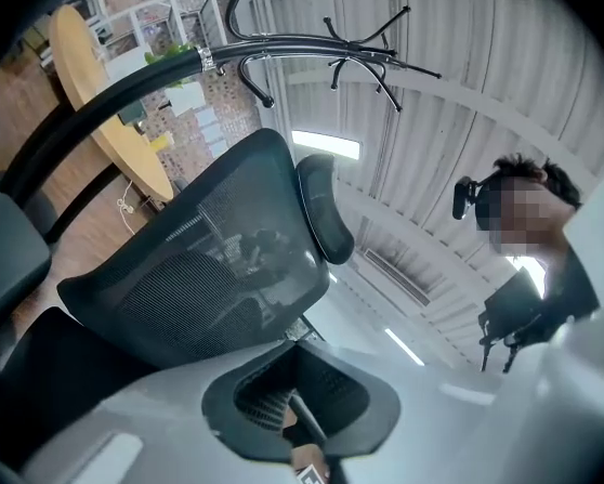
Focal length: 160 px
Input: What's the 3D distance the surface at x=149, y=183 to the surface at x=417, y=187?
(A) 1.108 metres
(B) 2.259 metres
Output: B
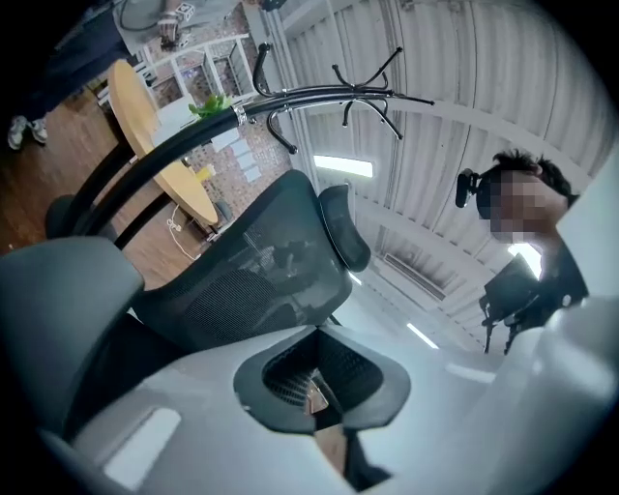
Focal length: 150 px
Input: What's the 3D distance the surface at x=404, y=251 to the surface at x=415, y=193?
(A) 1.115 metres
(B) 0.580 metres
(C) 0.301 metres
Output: A
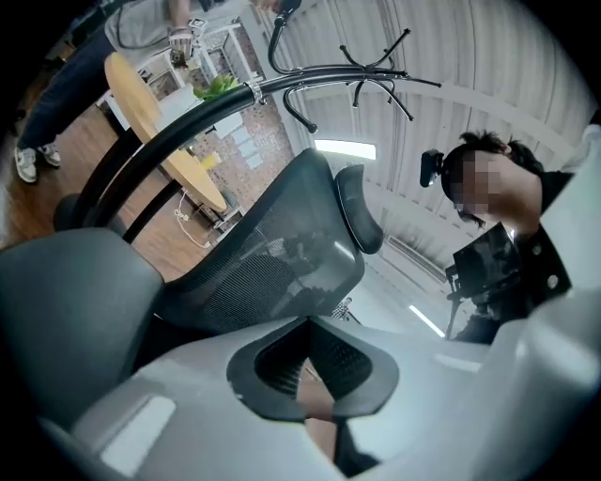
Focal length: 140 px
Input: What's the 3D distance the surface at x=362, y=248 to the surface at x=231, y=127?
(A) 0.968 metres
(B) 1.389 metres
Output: A
